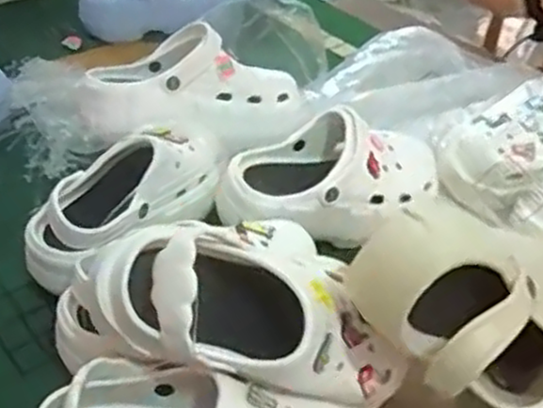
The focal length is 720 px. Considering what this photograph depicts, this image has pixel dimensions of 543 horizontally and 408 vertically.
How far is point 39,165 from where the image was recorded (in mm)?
781

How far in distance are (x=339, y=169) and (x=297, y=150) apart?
66 mm

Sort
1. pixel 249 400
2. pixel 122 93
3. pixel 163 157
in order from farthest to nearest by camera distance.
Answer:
pixel 122 93
pixel 163 157
pixel 249 400

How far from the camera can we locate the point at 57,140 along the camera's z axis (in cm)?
78.6

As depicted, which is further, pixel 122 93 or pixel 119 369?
pixel 122 93

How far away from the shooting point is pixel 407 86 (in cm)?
99.7

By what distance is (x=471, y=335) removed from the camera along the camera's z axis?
0.470 m

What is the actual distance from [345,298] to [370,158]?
210 millimetres

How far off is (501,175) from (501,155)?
21 millimetres

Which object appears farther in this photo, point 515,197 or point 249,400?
point 515,197

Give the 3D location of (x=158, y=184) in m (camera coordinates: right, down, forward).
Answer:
(-0.104, -0.018, 0.656)

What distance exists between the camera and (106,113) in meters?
0.768

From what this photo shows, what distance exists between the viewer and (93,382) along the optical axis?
51.8cm

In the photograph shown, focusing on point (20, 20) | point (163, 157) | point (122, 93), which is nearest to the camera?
point (163, 157)

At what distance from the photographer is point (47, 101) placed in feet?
2.705

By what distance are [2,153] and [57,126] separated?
0.237ft

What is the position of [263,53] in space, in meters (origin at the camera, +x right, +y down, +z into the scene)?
(-0.011, -0.186, 0.907)

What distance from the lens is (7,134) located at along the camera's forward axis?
811 mm

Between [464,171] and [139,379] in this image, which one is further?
[464,171]

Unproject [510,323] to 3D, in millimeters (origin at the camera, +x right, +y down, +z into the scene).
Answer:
(150, 76, 479)

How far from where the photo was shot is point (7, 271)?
66.2 cm

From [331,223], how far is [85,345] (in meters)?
0.286

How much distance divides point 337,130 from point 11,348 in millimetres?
391
